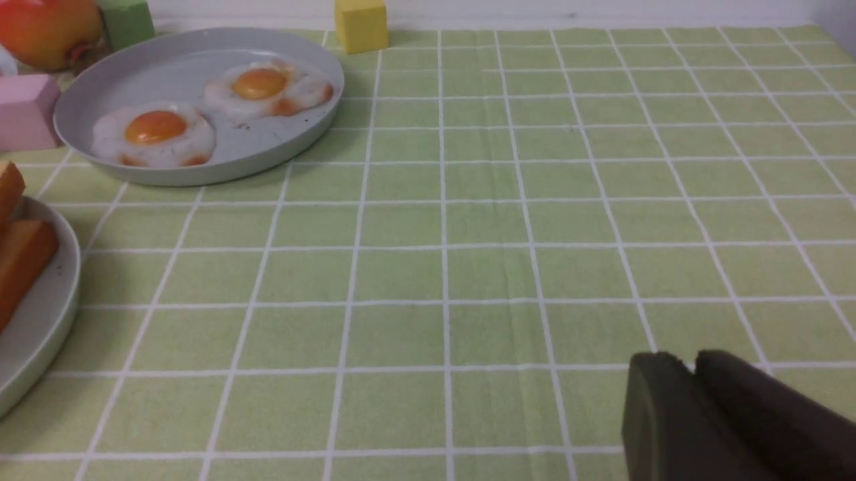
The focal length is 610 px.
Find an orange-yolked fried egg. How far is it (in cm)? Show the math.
Position in the image: (156, 134)
Opposite edges: (93, 134), (215, 134)
Size in pixels = 215 - 93 = 122 px
Actual size ≈ 7.7 cm
Depth = focal length × actual size / size in pixels = 610 × 7.7 / 122 = 38.5 cm
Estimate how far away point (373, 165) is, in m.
0.383
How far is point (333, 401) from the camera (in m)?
0.261
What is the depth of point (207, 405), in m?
0.259
